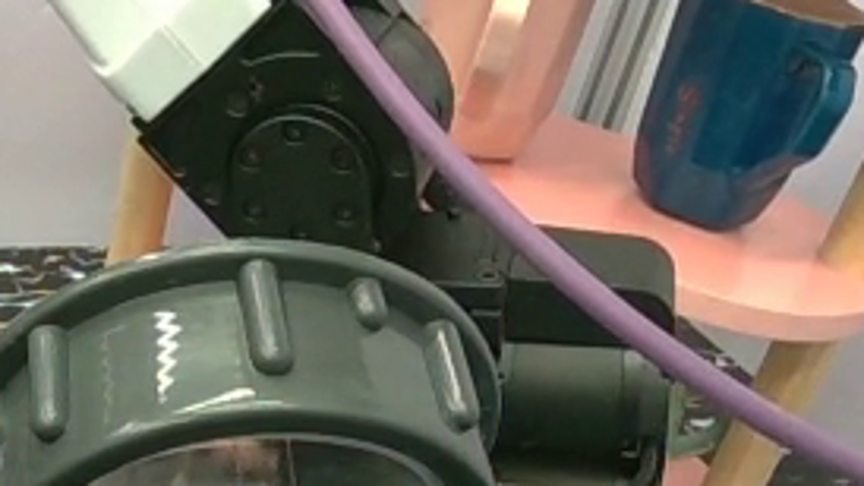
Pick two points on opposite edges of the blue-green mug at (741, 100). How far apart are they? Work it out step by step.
True size ~ 8.7 cm
Endpoints: (656, 72), (833, 131)
Apparent size = sqrt((833 - 656)**2 + (131 - 72)**2) = 187 px
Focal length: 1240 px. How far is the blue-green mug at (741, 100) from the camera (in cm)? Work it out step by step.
Depth = focal length * true size / apparent size = 1240 * 8.7 / 187 = 57.7 cm
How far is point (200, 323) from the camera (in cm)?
12.6
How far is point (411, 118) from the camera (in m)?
0.281
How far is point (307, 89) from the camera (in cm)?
29.1
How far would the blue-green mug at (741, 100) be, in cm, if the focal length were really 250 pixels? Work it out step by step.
Depth = focal length * true size / apparent size = 250 * 8.7 / 187 = 11.6 cm
